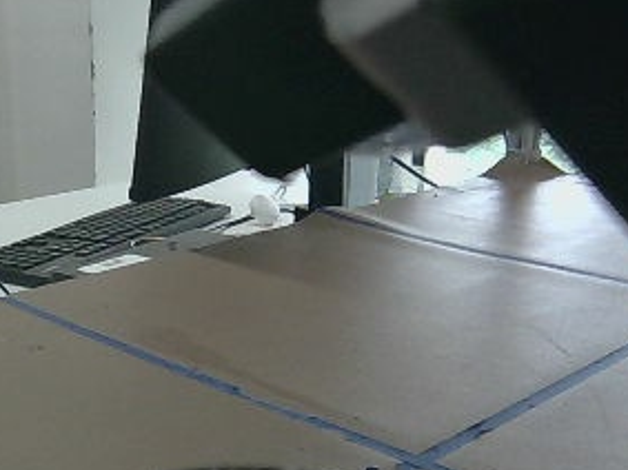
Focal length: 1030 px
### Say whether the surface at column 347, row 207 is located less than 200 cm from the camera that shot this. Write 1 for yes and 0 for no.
1

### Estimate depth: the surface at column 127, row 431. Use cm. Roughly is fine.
57 cm

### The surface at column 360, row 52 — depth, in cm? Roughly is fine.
9 cm

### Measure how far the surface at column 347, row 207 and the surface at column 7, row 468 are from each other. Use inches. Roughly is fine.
29 in

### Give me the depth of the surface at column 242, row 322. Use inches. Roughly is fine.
30 in

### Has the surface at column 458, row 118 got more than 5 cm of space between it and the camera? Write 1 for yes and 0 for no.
1

